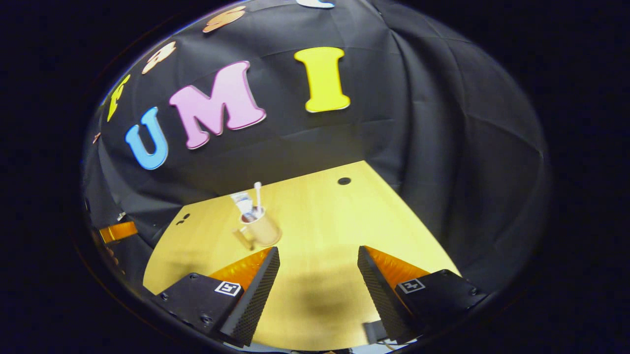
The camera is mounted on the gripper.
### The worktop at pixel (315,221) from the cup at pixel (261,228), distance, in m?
Approximately 0.160 m.

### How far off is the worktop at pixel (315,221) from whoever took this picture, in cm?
That's 46.0 cm.

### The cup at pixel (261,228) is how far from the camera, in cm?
Around 38.8 cm.

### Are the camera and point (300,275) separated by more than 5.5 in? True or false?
True

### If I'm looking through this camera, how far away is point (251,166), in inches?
Point (251,166) sits about 25.7 in away.

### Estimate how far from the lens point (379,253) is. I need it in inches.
The depth is 4.7 in.

